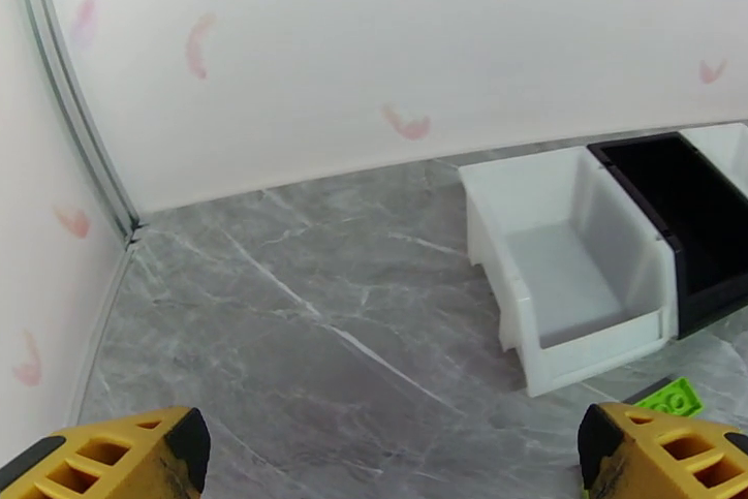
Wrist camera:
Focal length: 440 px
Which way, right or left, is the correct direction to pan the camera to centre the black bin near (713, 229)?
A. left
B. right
B. right

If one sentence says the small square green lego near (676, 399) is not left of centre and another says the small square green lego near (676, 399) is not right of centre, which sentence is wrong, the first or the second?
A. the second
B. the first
A. the second

